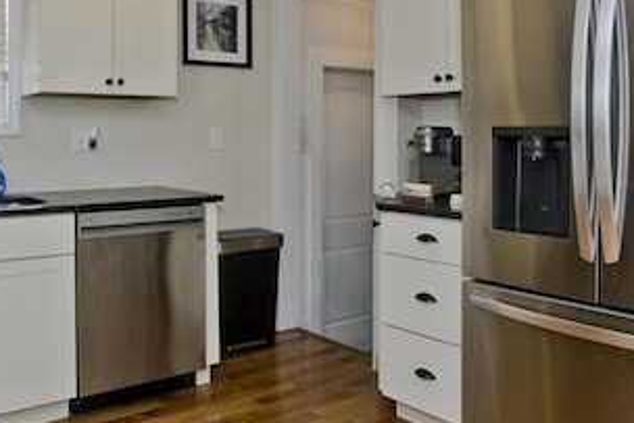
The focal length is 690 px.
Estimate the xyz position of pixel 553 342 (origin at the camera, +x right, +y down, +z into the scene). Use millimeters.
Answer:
(712, 391, 2253)

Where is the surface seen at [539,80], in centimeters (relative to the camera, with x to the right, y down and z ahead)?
(68, -42, 220)

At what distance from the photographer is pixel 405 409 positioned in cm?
309

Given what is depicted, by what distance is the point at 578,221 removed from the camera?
2092mm

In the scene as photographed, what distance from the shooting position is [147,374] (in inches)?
124

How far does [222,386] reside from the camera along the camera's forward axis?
3.41 m

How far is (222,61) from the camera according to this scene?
396 cm

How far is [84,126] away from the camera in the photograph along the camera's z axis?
3453 mm

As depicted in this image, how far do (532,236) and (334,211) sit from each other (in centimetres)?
228

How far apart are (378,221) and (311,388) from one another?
36.0 inches

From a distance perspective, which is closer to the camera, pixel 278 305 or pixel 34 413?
pixel 34 413

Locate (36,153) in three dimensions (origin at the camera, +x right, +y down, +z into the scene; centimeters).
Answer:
(-140, -29, 329)

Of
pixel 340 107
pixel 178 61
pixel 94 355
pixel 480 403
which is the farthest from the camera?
pixel 340 107

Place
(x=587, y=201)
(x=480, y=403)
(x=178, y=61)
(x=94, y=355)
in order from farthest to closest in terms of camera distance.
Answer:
(x=178, y=61) > (x=94, y=355) > (x=480, y=403) > (x=587, y=201)

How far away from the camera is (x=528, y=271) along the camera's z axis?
229 cm

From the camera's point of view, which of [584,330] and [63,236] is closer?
[584,330]

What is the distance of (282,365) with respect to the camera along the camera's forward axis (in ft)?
12.3

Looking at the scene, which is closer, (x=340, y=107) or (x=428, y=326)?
(x=428, y=326)

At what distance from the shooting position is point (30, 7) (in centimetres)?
309

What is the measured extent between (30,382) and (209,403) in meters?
0.80

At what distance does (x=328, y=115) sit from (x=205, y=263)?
152cm

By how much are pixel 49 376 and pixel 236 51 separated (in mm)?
2116

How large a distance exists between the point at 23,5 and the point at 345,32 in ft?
6.74
